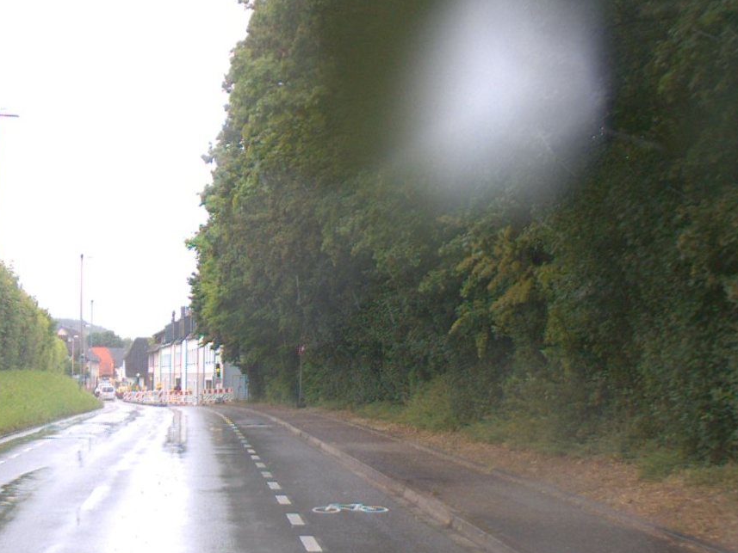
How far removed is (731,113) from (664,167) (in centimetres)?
297

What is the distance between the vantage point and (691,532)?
38.7ft

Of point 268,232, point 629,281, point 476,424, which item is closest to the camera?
point 629,281

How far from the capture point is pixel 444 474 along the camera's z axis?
59.5ft

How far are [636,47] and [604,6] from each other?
0.68m

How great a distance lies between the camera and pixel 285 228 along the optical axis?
34.6 metres

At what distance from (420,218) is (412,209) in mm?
1845

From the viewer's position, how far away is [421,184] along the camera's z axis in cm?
2442

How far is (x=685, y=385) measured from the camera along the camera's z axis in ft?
48.7

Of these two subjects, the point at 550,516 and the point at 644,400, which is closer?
the point at 550,516

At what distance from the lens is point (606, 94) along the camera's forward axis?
1298cm

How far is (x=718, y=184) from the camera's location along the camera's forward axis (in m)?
12.9

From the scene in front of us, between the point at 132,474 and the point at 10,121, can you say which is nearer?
the point at 132,474

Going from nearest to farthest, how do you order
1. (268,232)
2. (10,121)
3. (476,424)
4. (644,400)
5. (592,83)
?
(592,83) → (644,400) → (476,424) → (268,232) → (10,121)

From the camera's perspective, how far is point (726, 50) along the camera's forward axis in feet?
37.1

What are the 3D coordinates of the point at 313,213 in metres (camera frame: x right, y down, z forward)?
(-1.38, -1.44, 33.92)

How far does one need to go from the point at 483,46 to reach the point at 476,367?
504 inches

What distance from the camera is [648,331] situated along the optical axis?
16319 mm

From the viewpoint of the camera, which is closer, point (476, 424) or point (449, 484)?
point (449, 484)

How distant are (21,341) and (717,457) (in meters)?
55.5

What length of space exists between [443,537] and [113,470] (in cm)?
903

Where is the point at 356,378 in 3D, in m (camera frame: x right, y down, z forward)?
(-0.38, 2.75, 39.11)

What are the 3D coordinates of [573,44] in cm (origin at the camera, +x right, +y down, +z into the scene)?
(200, -217, 1409)
